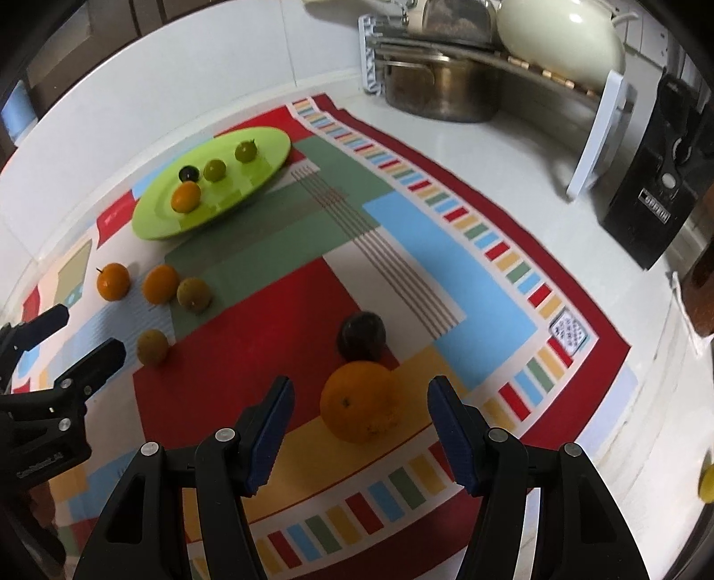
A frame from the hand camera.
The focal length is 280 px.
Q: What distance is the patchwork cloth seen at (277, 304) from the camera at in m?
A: 0.183
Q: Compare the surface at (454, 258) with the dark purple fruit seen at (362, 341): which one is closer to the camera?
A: dark purple fruit seen at (362, 341)
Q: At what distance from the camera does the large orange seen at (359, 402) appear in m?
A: 0.116
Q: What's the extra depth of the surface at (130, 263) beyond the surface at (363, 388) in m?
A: 0.106
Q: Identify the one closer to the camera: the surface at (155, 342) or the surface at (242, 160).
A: surface at (155, 342)
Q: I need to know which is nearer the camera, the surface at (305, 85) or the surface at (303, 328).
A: surface at (303, 328)
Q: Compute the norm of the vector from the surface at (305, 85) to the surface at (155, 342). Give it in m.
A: 0.435
